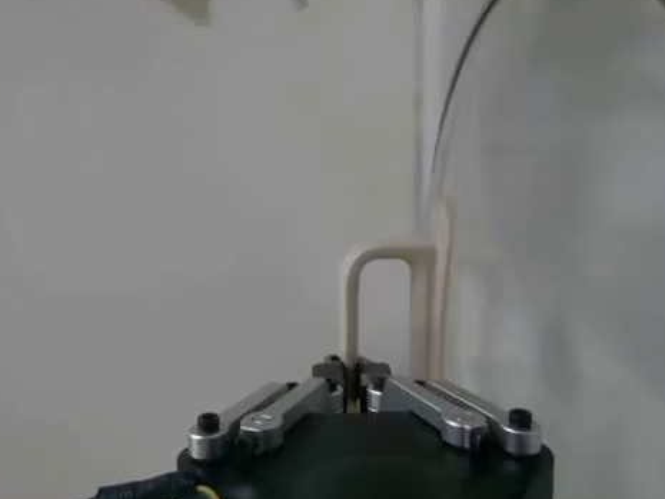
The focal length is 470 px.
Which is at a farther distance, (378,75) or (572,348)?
(378,75)

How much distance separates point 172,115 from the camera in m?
0.55

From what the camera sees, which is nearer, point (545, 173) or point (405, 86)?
point (545, 173)

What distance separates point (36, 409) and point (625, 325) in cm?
70.3

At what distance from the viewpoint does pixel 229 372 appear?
617 millimetres

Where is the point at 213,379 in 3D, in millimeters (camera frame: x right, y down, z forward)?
(-158, 173, 618)

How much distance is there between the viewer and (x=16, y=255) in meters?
0.58

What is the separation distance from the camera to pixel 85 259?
0.58m

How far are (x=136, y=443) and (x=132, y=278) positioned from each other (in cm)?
23.6

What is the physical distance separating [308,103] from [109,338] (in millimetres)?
393

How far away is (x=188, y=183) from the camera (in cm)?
56.9

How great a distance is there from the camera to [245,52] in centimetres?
54.1

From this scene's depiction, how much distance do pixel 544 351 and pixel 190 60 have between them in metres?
0.48

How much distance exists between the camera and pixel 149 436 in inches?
24.95

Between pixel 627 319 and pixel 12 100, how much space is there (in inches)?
25.24

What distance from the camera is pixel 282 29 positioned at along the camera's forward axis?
0.54 metres

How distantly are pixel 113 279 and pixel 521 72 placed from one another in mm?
520

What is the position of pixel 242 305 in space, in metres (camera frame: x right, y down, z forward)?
(-0.116, 0.071, 0.600)

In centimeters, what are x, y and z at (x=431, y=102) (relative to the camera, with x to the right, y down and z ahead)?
(10.1, -15.1, 48.6)

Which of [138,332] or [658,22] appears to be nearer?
[658,22]

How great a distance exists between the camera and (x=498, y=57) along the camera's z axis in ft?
1.00

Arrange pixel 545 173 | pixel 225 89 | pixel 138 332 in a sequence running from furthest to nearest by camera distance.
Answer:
pixel 138 332, pixel 225 89, pixel 545 173

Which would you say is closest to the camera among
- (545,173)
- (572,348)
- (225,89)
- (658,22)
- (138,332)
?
(658,22)
